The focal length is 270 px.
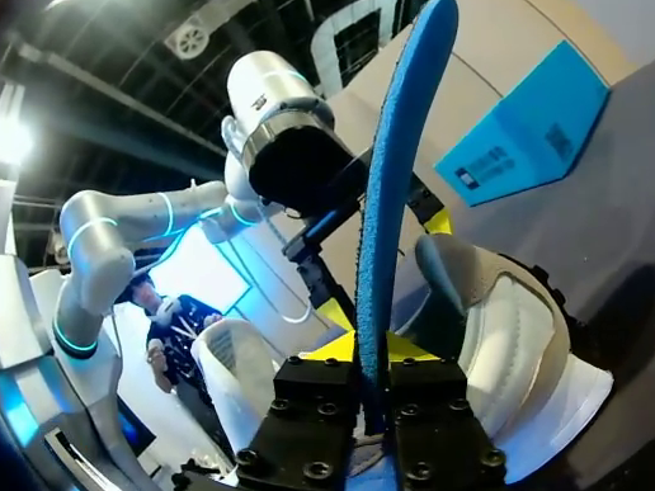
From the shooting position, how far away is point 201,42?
3.056 meters

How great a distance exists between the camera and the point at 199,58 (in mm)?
3350

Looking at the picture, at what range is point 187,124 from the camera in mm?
4408

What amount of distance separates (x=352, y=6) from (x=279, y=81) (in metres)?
5.568

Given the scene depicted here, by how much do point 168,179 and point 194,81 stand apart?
2.105 meters

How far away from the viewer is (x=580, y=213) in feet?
0.574

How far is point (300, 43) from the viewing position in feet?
13.665

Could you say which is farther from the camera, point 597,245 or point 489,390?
point 597,245

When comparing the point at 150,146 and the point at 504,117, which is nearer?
the point at 504,117

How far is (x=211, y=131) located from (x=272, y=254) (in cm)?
430.3

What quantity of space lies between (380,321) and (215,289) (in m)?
1.900

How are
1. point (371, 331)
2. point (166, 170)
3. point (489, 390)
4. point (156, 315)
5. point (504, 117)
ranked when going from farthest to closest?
point (166, 170)
point (156, 315)
point (504, 117)
point (371, 331)
point (489, 390)

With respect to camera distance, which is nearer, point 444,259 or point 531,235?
point 444,259

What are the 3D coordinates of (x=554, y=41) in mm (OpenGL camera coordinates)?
(1510, 1461, -920)

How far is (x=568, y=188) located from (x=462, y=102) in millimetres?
1808

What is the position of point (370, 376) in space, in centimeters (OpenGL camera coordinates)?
(1.5, -5.0, -9.3)

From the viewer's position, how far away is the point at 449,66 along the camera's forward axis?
1.535 metres

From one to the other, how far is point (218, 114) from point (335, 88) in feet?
8.916

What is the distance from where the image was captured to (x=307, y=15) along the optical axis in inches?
142.54

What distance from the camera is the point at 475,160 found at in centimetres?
42.7

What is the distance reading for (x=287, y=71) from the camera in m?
0.262

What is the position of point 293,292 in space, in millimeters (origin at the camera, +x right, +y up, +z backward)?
(-266, -362, -2044)

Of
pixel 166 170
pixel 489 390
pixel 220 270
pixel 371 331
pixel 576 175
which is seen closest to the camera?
pixel 489 390
